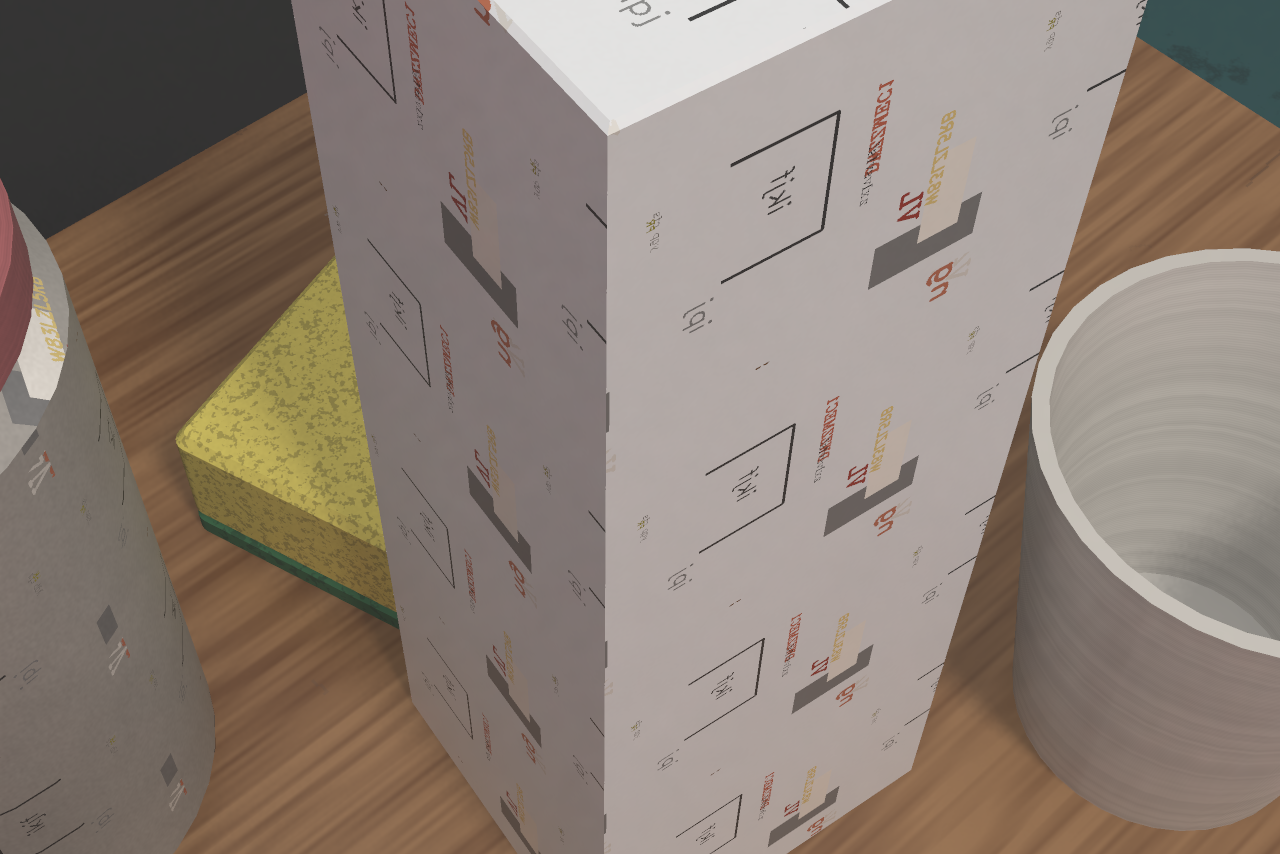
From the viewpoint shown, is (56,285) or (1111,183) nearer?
(56,285)

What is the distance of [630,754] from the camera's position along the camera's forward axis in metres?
0.27

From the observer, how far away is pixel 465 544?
0.903ft

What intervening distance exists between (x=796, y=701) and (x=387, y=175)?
11.8cm

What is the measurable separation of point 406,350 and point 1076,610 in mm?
126

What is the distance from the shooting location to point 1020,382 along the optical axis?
260 millimetres

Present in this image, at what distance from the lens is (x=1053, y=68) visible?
0.20 m

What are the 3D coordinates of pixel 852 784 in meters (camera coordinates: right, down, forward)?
(0.040, 0.068, 0.346)

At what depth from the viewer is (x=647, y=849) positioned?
0.30 m

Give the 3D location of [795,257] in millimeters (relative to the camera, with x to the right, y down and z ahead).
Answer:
(17, -18, 199)

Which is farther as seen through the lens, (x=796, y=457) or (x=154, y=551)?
(x=154, y=551)

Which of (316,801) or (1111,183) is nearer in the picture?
(316,801)

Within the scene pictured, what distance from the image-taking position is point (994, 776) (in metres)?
0.36

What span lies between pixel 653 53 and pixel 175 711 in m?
0.20

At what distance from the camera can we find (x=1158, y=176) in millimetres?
463

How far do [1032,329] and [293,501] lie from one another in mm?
167

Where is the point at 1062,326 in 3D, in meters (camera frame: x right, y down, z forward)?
(0.073, -0.017, 0.317)

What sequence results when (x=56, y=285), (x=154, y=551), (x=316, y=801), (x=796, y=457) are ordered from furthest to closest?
(x=316, y=801) > (x=154, y=551) > (x=56, y=285) > (x=796, y=457)

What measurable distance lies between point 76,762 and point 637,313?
15.7cm

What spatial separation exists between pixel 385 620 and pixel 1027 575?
133mm

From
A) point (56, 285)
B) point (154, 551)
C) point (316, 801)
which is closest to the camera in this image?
point (56, 285)

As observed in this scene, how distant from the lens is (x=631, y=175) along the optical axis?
0.562 ft

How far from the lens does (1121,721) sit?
323 mm
